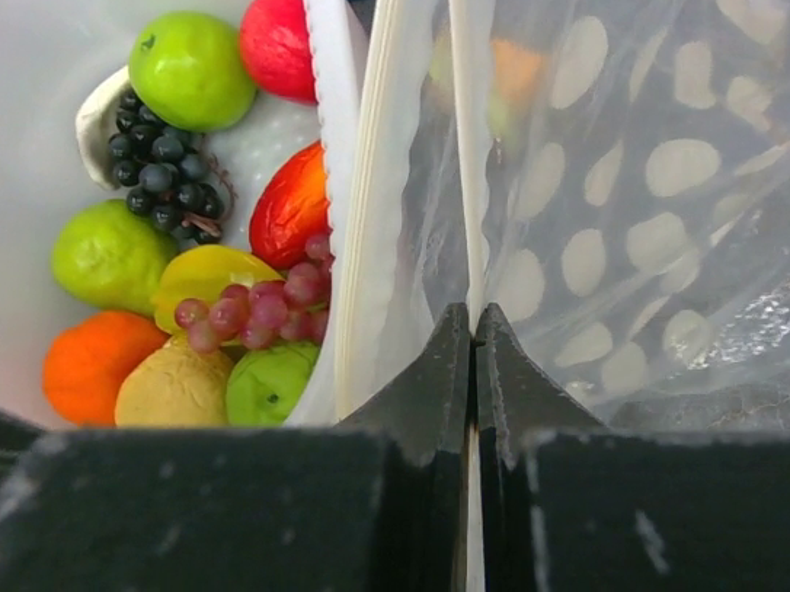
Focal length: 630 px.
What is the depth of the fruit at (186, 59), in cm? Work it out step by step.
Physical span: about 7.8 cm
Endpoints: (175, 12), (205, 132)
Span in the image = sqrt((205 - 175)^2 + (132 - 12)^2) = 124 px
Depth = focal length * physical span / span in the image = 630 * 7.8 / 124 = 39.6 cm
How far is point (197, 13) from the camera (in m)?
0.412
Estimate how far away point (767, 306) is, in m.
0.302
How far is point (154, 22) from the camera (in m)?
0.407
